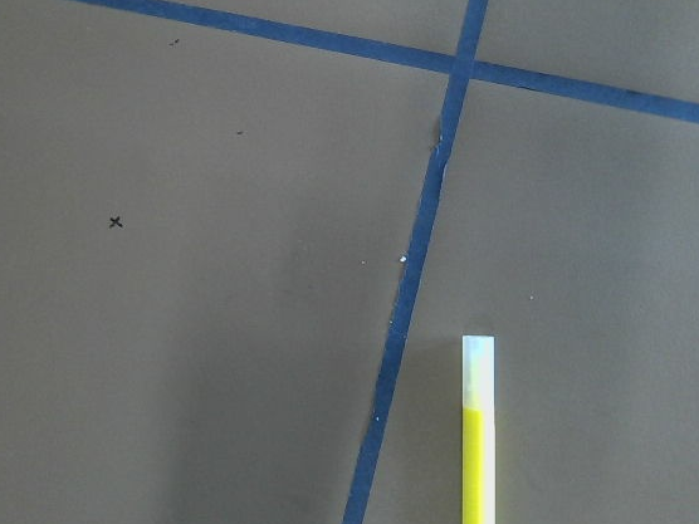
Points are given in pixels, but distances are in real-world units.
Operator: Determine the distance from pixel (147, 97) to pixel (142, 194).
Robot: About 55 mm.
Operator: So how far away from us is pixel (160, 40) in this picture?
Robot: About 327 mm.
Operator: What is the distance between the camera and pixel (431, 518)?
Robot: About 303 mm.
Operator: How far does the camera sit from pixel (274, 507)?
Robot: About 308 mm.
